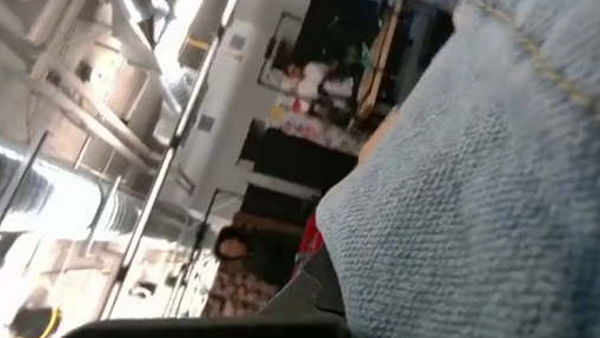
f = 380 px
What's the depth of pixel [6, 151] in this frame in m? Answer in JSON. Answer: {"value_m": 1.83}
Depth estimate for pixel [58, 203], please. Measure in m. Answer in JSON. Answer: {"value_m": 2.35}
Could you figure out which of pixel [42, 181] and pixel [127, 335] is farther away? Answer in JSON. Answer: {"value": "pixel [42, 181]"}
